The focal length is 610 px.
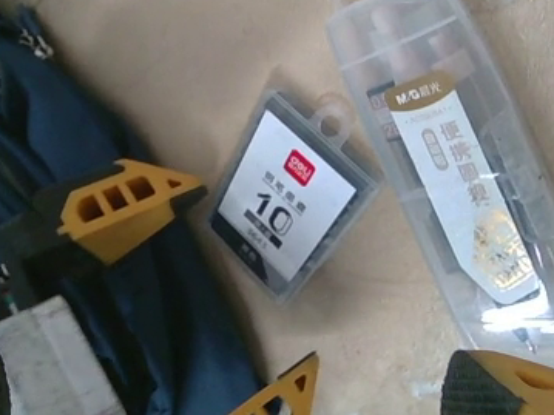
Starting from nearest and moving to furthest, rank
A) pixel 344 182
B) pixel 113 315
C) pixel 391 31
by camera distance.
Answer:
pixel 391 31, pixel 344 182, pixel 113 315

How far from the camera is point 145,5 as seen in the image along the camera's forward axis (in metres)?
0.261

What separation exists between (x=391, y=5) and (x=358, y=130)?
2.18 inches

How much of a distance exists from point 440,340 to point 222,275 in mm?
118

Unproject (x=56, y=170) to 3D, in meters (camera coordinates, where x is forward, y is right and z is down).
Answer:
(0.286, -0.107, -0.018)

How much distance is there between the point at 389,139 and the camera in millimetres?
201

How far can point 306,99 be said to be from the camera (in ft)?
0.747

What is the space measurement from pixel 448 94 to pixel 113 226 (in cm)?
13.9

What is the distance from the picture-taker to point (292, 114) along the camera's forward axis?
22.5 centimetres

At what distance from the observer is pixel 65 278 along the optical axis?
0.839 feet

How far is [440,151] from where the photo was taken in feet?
0.593

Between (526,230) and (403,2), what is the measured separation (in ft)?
0.237

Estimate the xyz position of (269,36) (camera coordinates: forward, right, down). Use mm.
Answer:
(225, -3, -64)

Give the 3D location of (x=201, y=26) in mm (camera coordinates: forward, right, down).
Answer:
(246, -31, -75)

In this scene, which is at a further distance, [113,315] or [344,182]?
[113,315]

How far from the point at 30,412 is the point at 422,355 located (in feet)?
0.508

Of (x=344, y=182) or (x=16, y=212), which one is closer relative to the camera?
(x=344, y=182)

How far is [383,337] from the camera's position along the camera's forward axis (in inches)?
10.23

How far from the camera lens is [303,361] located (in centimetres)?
24.1

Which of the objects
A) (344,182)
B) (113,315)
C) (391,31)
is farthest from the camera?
(113,315)

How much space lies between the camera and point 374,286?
0.250 meters

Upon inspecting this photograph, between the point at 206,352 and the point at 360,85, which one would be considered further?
the point at 206,352

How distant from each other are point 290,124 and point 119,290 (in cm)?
13.0
